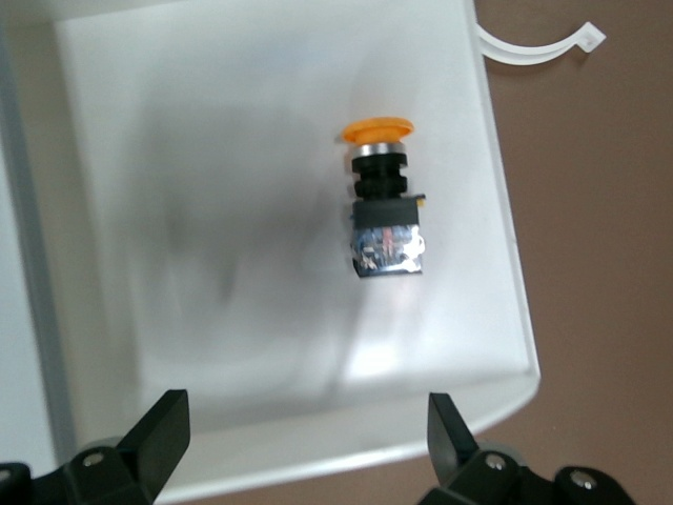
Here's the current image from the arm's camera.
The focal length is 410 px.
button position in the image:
(383, 210)
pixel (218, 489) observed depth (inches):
8
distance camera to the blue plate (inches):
No blue plate visible.
